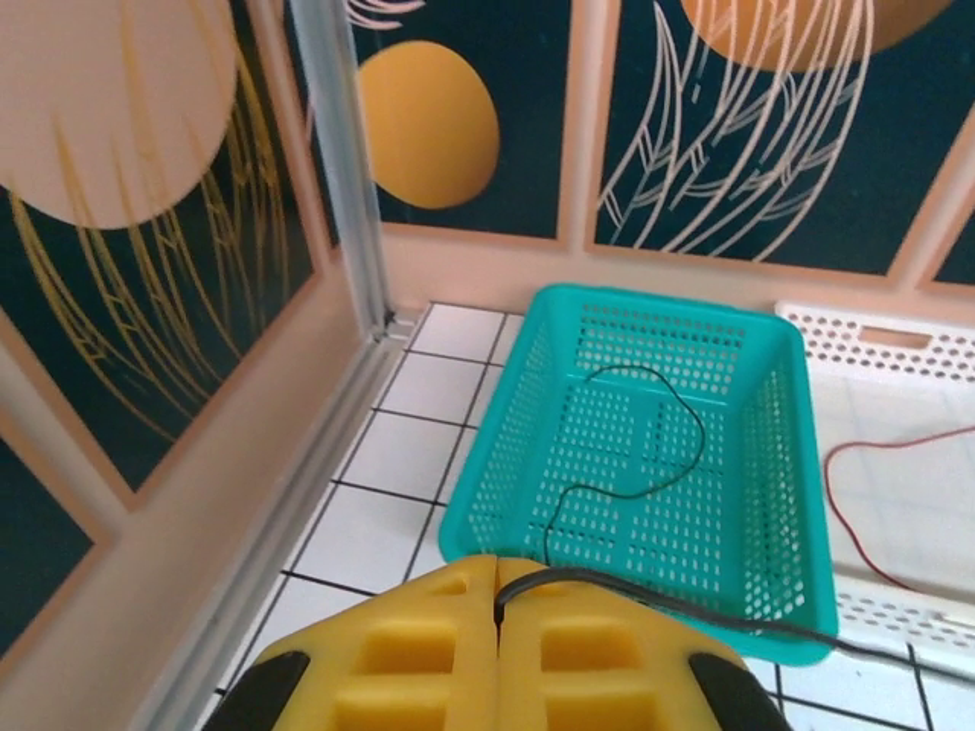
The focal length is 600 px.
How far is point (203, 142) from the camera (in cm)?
46.9
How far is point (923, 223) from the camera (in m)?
0.582
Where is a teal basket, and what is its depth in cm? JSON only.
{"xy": [733, 541], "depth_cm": 52.5}
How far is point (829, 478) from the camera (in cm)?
57.2
